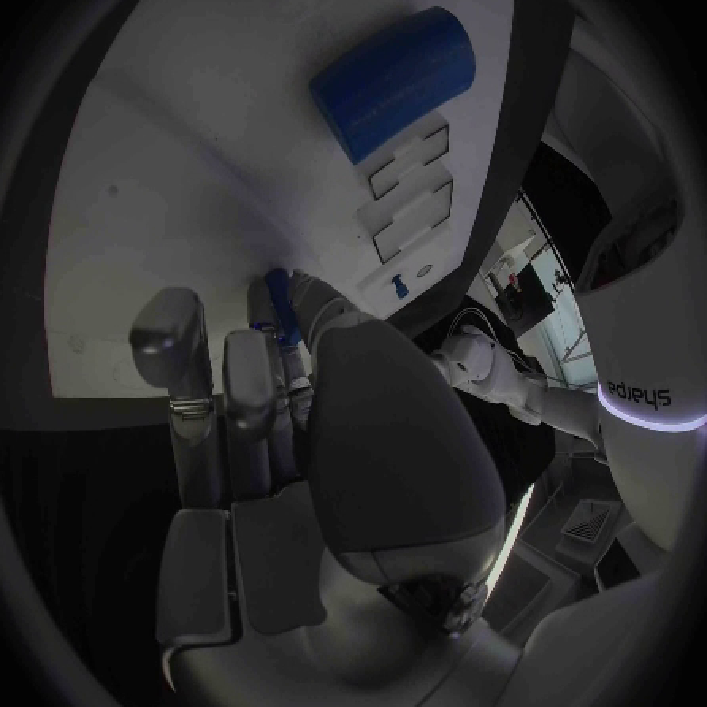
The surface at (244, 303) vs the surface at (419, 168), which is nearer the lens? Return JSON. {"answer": "surface at (419, 168)"}
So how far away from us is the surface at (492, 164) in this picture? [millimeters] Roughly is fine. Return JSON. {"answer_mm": 145}
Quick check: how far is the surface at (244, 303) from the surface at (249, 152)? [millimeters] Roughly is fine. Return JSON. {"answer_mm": 78}
